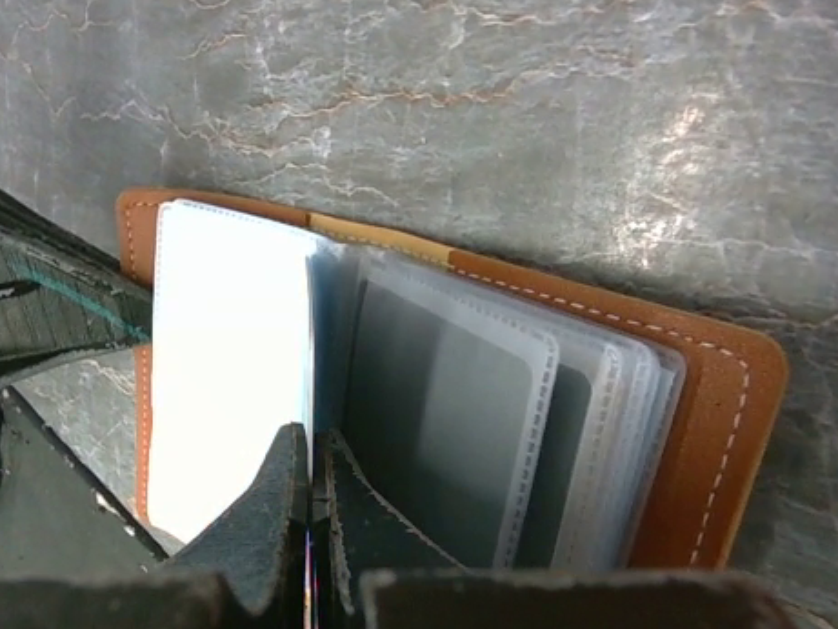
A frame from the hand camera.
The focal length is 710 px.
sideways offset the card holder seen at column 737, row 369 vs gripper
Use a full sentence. The lateral offset of the card holder seen at column 737, row 369 from the gripper fingertips is 6 cm to the right.
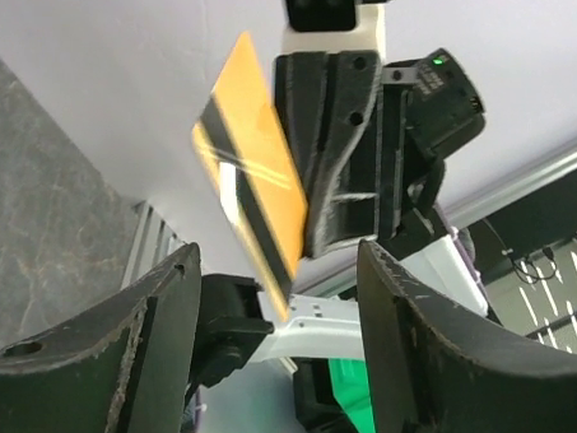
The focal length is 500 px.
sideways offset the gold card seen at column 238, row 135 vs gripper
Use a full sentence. The lateral offset of the gold card seen at column 238, row 135 from the gripper fingertips is 1 cm to the left.
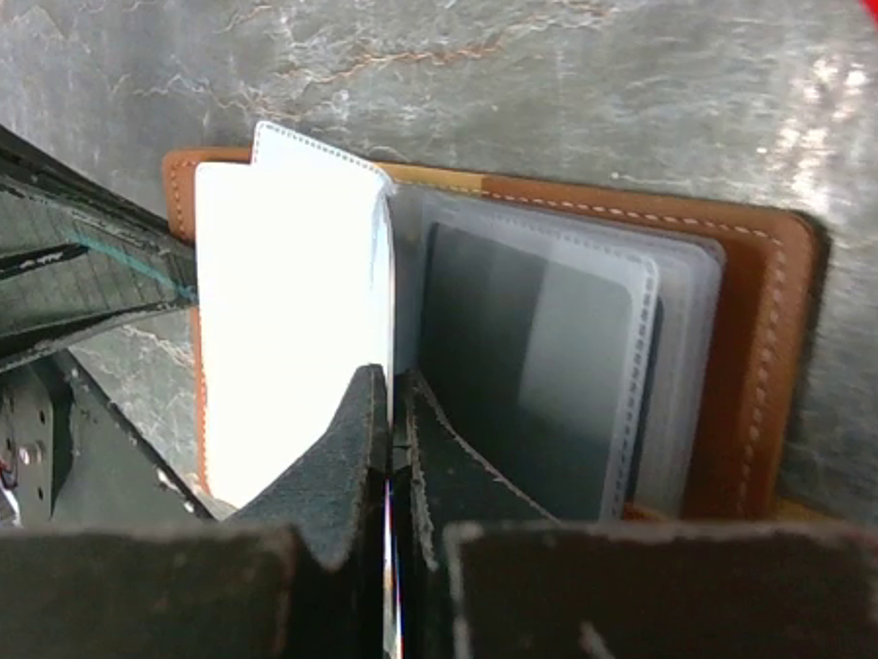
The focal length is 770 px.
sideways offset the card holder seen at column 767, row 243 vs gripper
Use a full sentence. The lateral offset of the card holder seen at column 767, row 243 from the gripper fingertips is 5 cm to the right.
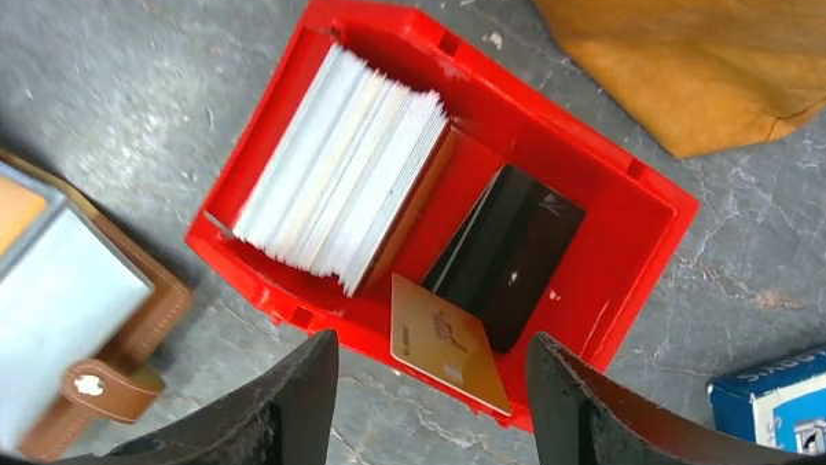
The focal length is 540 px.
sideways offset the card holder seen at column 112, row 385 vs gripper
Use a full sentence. The lateral offset of the card holder seen at column 112, row 385 from the gripper fingertips is 13 cm to the left.
